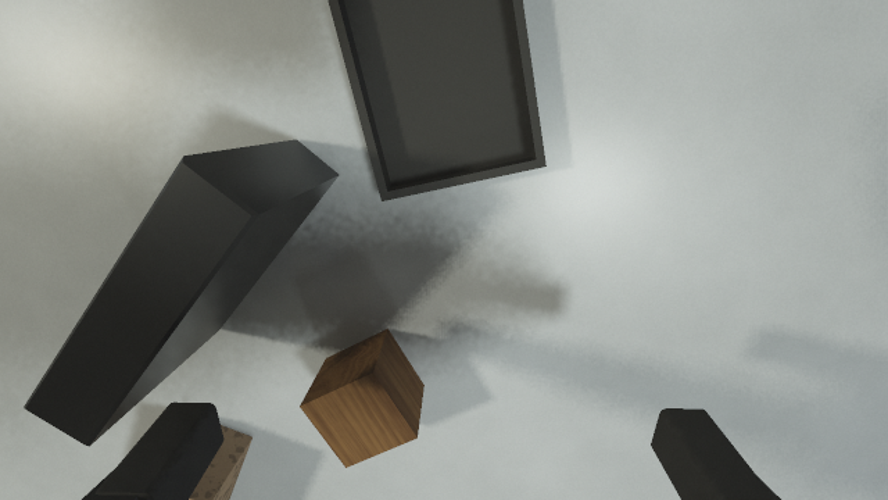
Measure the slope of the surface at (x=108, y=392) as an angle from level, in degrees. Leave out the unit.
0
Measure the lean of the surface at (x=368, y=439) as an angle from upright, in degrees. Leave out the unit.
90
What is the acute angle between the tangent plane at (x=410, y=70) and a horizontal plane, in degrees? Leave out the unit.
0
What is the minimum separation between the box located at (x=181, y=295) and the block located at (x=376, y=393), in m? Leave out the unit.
0.04
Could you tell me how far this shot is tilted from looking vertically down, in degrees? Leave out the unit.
18
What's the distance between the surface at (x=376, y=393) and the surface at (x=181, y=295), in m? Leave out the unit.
0.06
